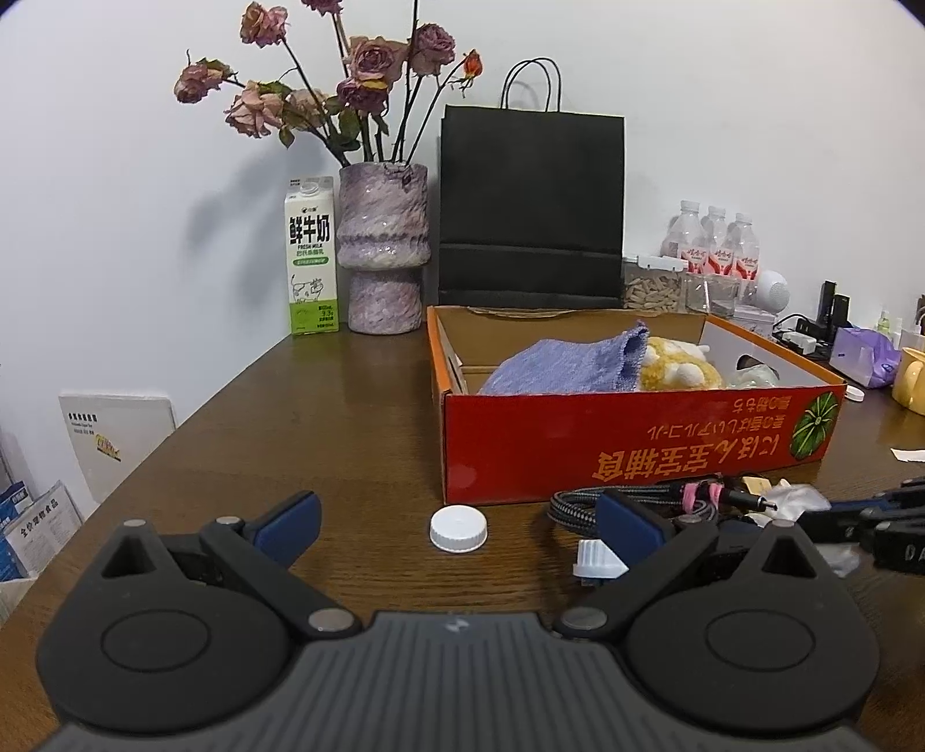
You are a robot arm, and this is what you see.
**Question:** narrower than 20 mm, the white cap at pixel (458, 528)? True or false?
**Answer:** False

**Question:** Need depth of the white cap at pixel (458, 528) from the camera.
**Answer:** Approximately 21.5 cm

